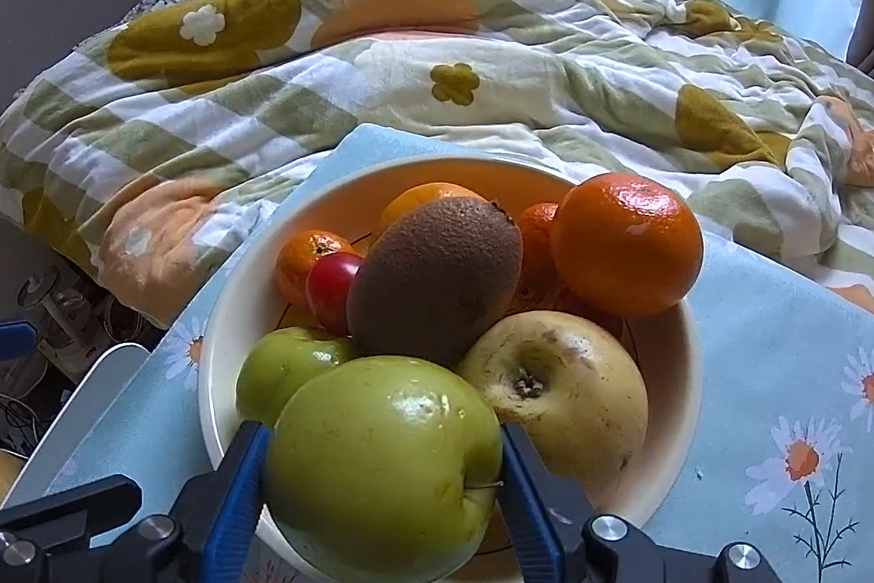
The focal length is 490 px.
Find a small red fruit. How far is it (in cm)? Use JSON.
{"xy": [331, 278], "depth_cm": 18.2}
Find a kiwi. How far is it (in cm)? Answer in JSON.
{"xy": [431, 278], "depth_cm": 14.9}
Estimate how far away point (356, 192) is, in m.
0.236
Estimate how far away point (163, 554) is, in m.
0.070
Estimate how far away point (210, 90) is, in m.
0.689
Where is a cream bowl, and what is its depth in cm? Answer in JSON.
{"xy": [211, 370], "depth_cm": 18.9}
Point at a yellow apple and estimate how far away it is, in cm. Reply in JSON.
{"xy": [566, 388], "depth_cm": 12.6}
